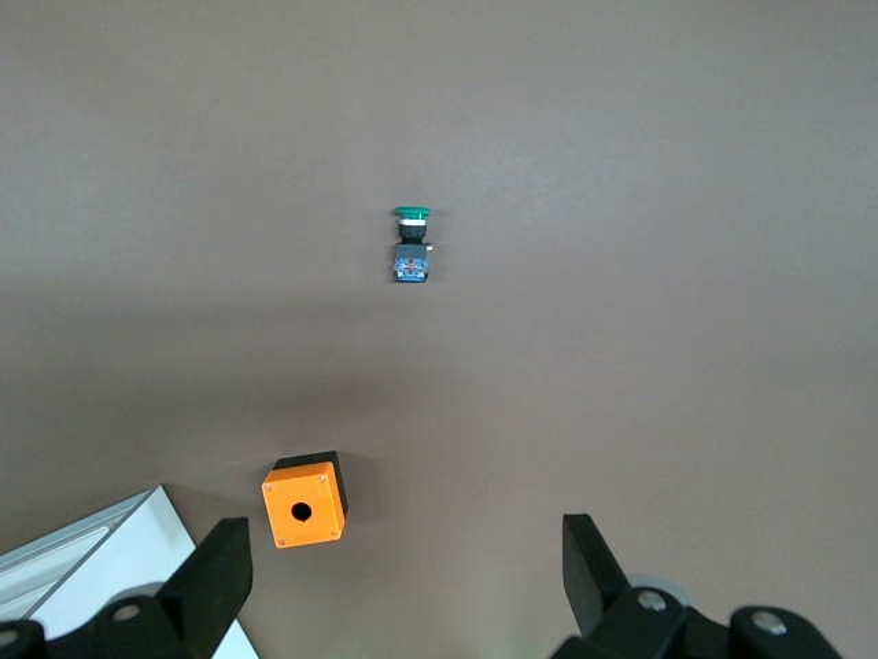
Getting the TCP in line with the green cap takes 22 millimetres left and 138 millimetres up.
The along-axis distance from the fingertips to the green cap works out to 406 millimetres.
